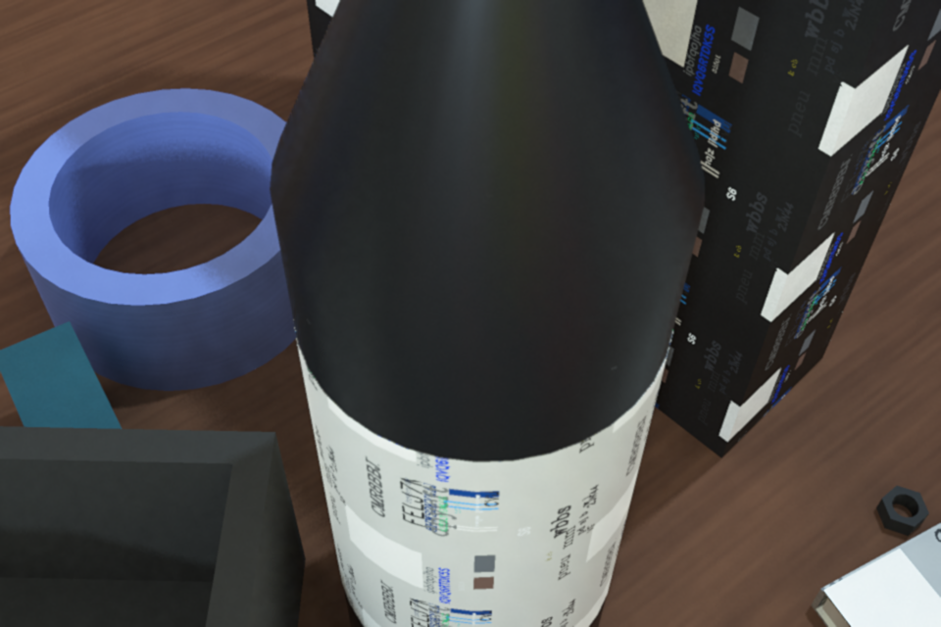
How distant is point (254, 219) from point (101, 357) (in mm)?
87

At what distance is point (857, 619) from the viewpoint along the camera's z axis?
1.088 ft

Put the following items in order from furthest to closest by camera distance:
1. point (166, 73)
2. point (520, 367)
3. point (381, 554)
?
point (166, 73)
point (381, 554)
point (520, 367)

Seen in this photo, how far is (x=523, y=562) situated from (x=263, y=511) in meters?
0.075

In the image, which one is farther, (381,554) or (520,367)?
(381,554)

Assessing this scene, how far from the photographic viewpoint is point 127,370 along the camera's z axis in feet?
1.268

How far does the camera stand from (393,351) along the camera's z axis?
0.603 ft

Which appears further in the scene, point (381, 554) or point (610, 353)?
point (381, 554)

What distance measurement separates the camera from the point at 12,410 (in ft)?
1.272

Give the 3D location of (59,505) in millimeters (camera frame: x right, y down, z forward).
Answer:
(-112, 52, 310)

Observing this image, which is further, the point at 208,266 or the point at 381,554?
the point at 208,266

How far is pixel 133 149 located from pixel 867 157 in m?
0.258

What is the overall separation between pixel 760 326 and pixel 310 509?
0.152 m

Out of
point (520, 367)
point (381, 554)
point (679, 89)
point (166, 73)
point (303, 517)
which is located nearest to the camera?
point (520, 367)

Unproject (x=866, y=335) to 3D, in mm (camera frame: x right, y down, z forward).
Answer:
(143, 8, 411)

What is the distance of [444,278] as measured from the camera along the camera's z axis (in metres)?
0.172

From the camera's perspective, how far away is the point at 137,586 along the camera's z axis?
0.346 meters

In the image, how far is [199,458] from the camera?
0.291 meters

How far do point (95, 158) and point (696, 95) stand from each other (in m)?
0.225

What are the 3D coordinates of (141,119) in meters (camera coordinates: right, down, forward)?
(-0.118, -0.070, 0.409)

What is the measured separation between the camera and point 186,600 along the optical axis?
0.344 m

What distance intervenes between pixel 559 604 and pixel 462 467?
76 mm

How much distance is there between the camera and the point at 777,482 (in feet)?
1.226
